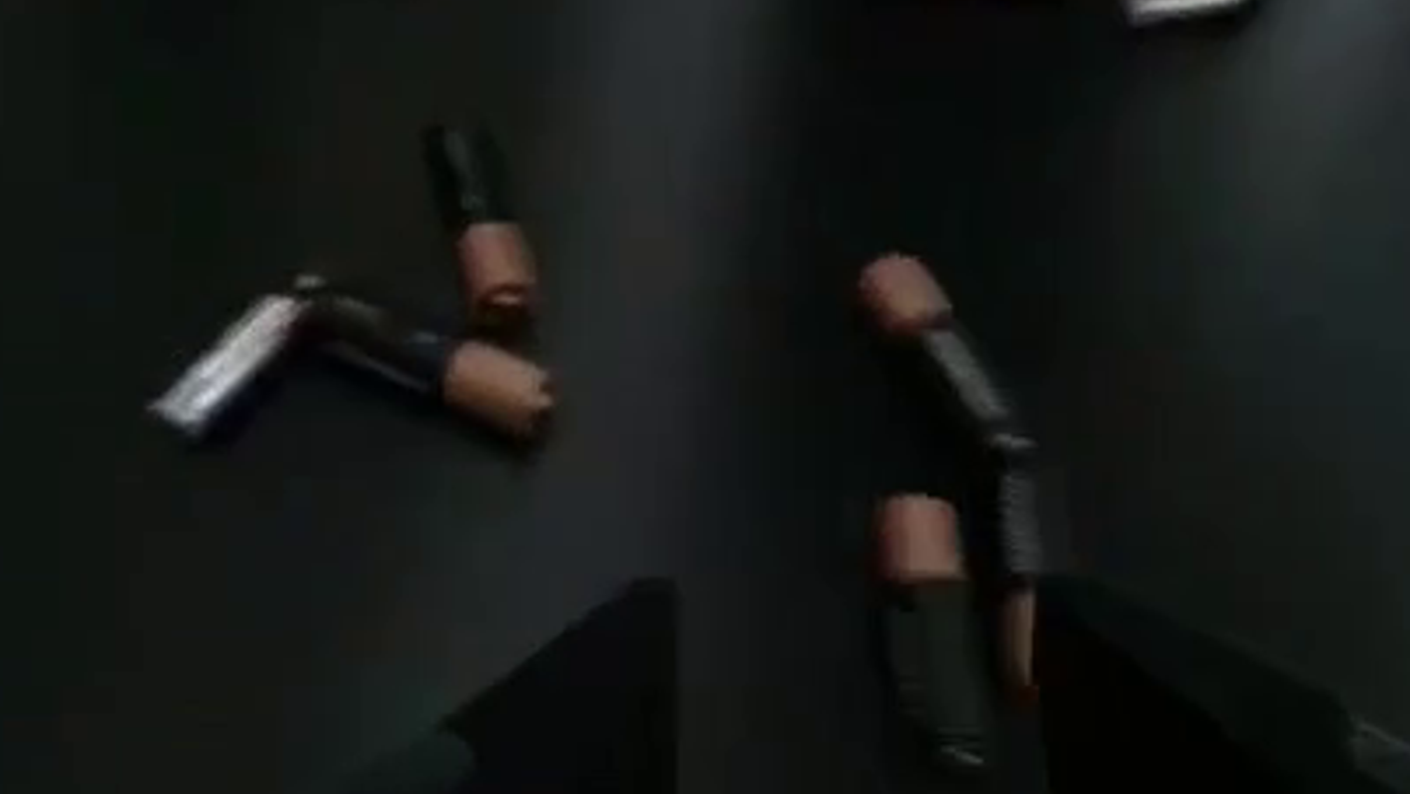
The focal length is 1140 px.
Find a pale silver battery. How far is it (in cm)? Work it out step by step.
Location: (222, 372)
Edge pixels: (173, 422), (294, 301)
Size in pixels = √((294 - 173)² + (422 - 301)²) = 171 px
True size ≈ 3.2 cm
Distance from the camera = focal length × true size / size in pixels = 1140 × 3.2 / 171 = 21.3 cm
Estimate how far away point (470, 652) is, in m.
0.198
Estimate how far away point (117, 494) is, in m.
0.204
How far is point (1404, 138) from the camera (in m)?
0.316
